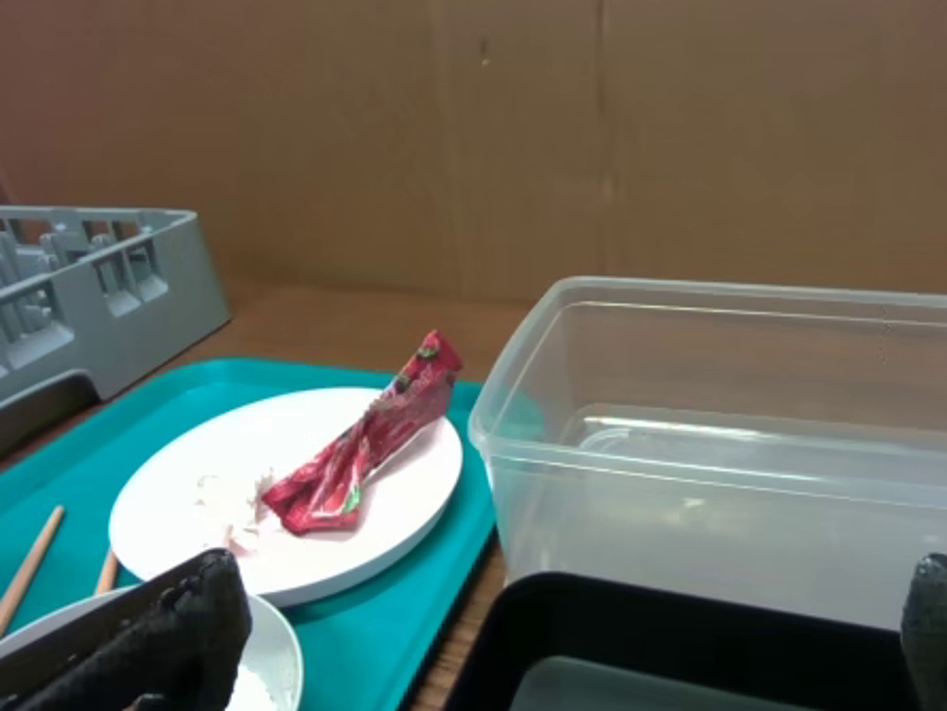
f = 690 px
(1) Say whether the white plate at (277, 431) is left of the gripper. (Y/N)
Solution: Y.
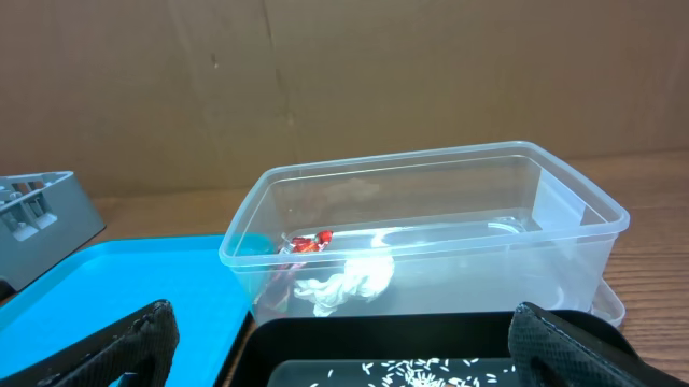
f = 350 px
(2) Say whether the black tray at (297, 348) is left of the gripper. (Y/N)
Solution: Y.
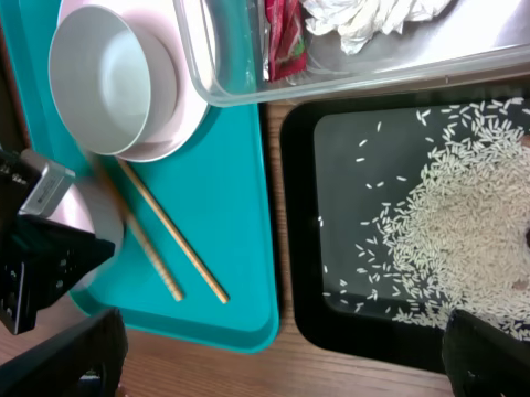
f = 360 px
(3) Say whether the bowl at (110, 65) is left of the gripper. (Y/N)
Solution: Y.
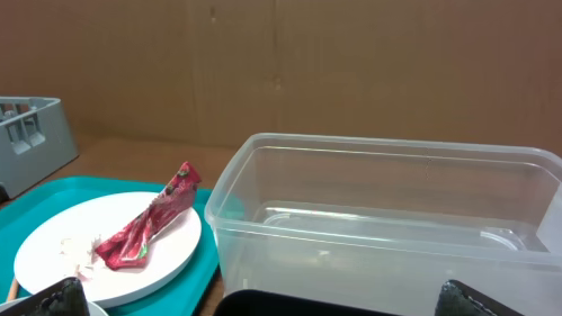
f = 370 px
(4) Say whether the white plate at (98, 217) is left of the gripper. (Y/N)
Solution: Y.
